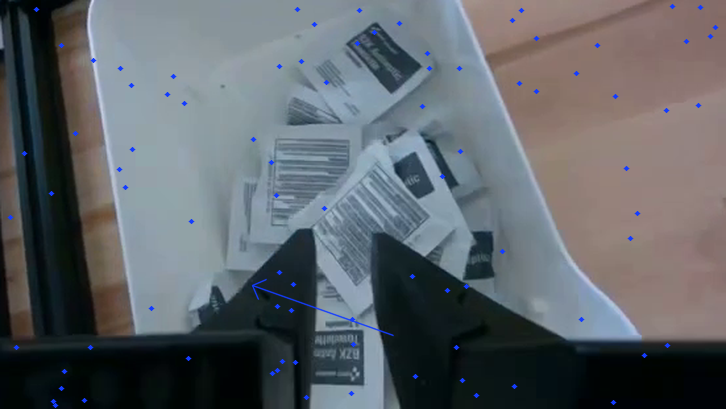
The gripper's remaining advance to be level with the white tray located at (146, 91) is 0.096 m.
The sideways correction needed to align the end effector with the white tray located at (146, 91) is 0.083 m to the left.
